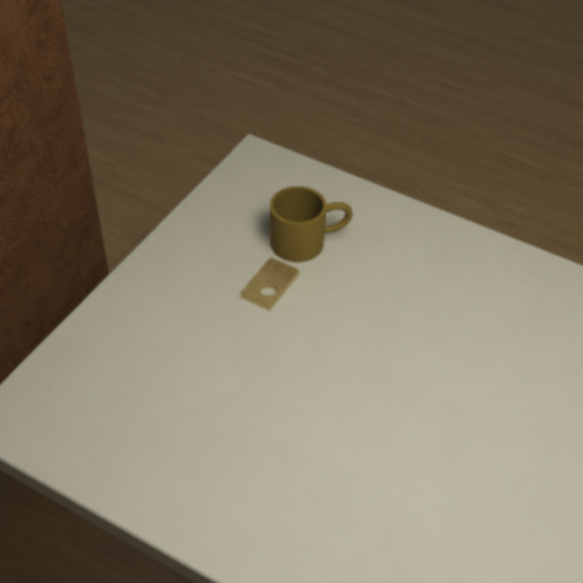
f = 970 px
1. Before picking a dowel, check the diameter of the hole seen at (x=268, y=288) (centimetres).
Approx. 2.1 centimeters.
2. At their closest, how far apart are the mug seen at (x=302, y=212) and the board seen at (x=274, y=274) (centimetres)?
Approx. 1.2 centimeters.
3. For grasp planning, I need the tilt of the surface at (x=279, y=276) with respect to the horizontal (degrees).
Approx. 1°.
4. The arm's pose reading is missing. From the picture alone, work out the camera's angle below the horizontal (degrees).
Approx. 47°.
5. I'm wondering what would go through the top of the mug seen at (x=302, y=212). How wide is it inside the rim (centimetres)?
Approx. 6.2 centimeters.
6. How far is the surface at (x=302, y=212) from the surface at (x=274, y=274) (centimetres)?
Approx. 10.3 centimeters.
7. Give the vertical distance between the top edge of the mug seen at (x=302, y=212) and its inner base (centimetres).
Approx. 6.3 centimeters.
